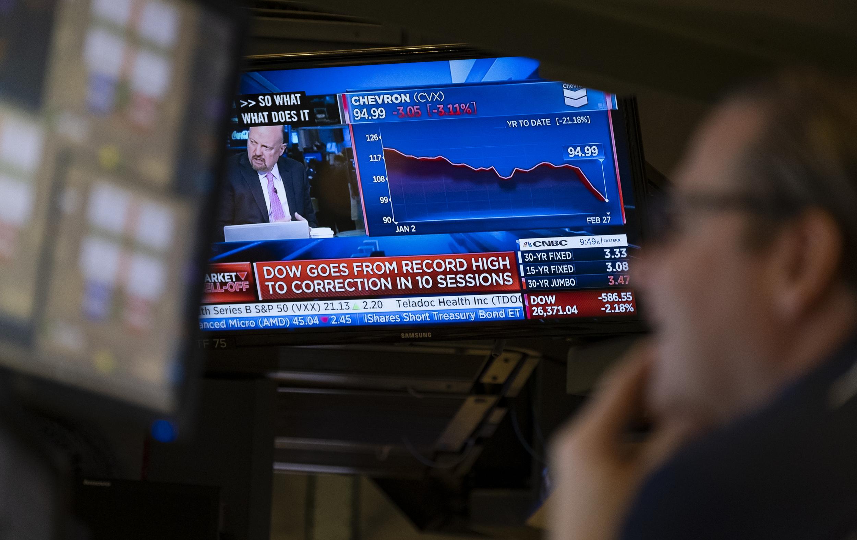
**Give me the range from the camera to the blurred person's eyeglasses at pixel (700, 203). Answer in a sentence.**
The scene depth at the blurred person's eyeglasses at pixel (700, 203) is 1.42 m.

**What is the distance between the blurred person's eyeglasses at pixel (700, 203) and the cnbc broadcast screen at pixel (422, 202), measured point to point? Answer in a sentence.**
The cnbc broadcast screen at pixel (422, 202) lies at a distance from the blurred person's eyeglasses at pixel (700, 203) of about 1.22 m.

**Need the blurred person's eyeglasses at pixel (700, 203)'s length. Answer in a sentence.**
At full length, the blurred person's eyeglasses at pixel (700, 203) measures close to 0.15 m.

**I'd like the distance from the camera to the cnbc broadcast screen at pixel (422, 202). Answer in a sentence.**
The distance between the lens and the cnbc broadcast screen at pixel (422, 202) is 2.61 m.

